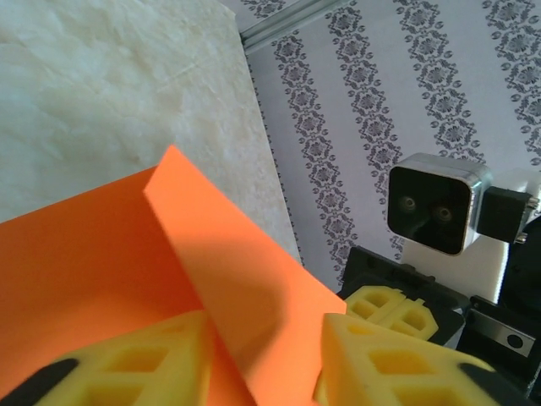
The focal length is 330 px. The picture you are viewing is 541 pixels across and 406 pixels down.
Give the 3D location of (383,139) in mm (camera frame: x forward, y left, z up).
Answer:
(678, -242, 136)

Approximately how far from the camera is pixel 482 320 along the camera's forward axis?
15.2 centimetres

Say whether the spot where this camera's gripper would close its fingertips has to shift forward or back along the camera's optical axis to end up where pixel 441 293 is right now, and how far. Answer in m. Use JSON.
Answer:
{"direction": "forward", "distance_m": 0.055}

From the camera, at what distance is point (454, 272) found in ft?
0.538

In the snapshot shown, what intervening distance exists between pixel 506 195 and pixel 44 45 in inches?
13.57

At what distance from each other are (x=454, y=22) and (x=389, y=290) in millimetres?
665

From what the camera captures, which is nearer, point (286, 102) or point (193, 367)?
point (193, 367)

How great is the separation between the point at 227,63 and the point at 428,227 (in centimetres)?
53.6

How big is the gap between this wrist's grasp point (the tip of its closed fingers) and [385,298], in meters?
0.075

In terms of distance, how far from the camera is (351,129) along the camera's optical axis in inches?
27.70

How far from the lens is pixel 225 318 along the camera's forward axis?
0.086 meters

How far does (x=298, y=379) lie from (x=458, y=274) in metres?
0.104

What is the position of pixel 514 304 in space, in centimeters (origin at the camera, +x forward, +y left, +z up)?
(15.8, -12.0, -4.8)

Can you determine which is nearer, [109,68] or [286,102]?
[109,68]

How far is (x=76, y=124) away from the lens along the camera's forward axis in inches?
11.30

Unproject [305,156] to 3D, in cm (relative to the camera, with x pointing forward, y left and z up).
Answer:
(74.9, -9.1, 11.2)

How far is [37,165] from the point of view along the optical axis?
248mm

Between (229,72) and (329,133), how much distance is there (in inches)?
9.95

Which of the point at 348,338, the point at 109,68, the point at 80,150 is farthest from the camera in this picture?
the point at 109,68

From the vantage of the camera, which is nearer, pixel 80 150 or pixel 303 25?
pixel 80 150

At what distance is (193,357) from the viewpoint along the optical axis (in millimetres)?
73

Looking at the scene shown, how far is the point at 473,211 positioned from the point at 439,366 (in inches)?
3.93

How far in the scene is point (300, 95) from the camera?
743 mm

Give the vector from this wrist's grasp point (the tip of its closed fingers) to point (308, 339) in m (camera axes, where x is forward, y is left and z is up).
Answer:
(0.015, -0.013, -0.010)

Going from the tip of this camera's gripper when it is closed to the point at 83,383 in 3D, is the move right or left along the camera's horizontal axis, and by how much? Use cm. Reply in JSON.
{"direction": "left", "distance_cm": 3.3}

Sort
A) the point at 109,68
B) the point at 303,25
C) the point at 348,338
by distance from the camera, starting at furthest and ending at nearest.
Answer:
the point at 303,25, the point at 109,68, the point at 348,338

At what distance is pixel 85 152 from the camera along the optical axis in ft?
0.944
